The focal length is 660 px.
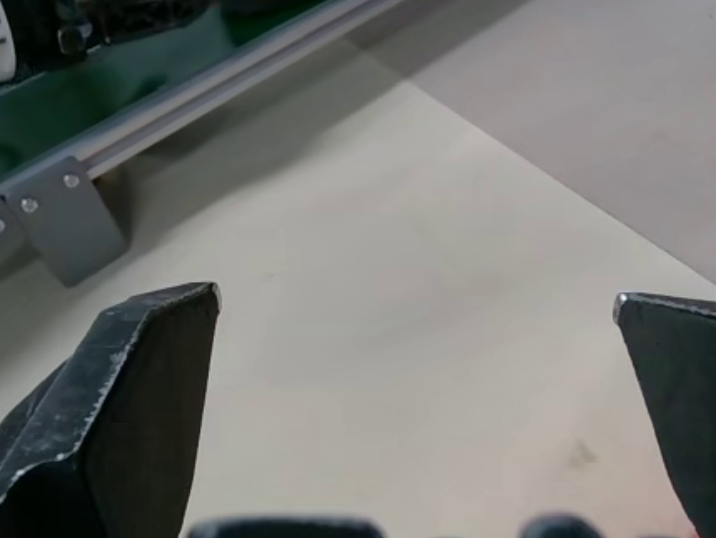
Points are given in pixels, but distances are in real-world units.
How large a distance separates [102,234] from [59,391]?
1.110 feet

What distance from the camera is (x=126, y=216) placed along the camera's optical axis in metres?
0.40

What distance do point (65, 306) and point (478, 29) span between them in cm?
34.4

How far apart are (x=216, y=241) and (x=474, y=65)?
22.2cm

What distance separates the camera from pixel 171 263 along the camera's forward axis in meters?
0.37

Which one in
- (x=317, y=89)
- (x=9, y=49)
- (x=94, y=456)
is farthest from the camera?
(x=317, y=89)

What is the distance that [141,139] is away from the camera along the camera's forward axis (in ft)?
1.26

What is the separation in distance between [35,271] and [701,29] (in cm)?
46.4

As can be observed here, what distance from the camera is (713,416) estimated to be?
0.08m

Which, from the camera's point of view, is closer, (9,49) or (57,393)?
(57,393)

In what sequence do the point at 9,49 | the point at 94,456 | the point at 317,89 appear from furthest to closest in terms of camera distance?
the point at 317,89 > the point at 9,49 > the point at 94,456

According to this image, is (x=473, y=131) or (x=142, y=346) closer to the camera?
(x=142, y=346)

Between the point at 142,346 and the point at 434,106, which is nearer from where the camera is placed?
the point at 142,346

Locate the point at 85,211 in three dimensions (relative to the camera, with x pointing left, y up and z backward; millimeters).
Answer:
(150, 32, -370)

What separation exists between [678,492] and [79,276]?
1.148 feet

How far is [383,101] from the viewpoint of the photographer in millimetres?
449

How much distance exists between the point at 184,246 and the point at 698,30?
14.91 inches

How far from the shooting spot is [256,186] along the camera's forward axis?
40.5 centimetres

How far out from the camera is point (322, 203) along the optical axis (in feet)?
1.27

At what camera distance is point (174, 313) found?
8.4 centimetres

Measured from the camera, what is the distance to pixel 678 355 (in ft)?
0.29

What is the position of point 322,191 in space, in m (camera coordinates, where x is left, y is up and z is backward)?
(0.020, 0.046, -0.395)

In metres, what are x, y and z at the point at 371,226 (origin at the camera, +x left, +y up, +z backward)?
(-0.008, 0.024, -0.369)
